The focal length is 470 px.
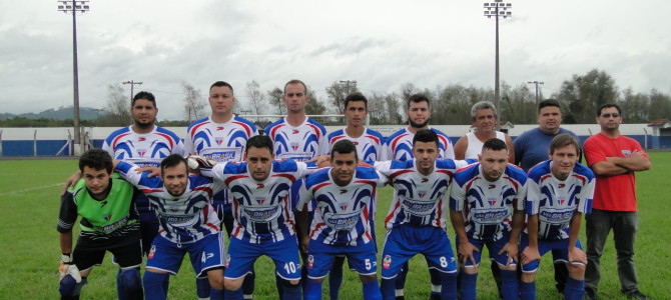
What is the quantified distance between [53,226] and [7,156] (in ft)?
111

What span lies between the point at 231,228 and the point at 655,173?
17388mm

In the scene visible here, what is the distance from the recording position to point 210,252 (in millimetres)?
3809

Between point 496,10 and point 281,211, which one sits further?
point 496,10

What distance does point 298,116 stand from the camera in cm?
445

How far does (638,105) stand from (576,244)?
183 feet

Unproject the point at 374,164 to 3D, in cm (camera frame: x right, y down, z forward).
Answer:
(33, 12, 404)

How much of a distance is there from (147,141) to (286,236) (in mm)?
1527

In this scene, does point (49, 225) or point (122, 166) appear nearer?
point (122, 166)

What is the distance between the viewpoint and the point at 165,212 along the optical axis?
3775mm

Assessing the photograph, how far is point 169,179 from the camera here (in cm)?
360

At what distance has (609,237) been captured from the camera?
675 centimetres

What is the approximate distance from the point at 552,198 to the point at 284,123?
243 cm

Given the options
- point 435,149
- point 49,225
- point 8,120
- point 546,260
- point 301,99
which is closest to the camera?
point 435,149

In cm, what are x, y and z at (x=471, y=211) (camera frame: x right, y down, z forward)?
(114, 52, 394)

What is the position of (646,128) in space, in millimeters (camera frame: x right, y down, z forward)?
(26414, -1829, 39969)

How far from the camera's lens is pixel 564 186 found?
3.88m

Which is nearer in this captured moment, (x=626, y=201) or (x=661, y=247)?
(x=626, y=201)

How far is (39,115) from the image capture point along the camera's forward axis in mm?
52312

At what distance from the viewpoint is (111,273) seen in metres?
5.31

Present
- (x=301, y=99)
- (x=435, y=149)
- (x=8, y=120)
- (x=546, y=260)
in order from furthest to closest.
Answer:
(x=8, y=120) > (x=546, y=260) > (x=301, y=99) > (x=435, y=149)

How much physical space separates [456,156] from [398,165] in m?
0.92

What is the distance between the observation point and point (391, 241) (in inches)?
156
